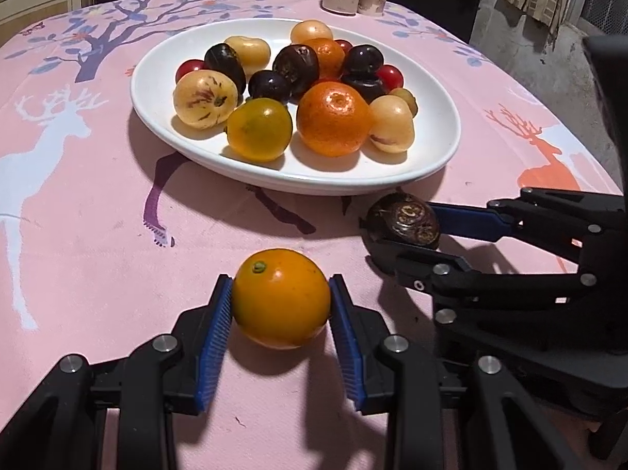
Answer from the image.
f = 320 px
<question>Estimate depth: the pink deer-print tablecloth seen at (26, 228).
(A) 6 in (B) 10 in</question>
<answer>A</answer>
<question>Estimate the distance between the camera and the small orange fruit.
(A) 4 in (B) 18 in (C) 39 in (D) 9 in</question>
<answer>A</answer>
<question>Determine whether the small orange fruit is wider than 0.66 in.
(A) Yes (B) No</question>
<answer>A</answer>
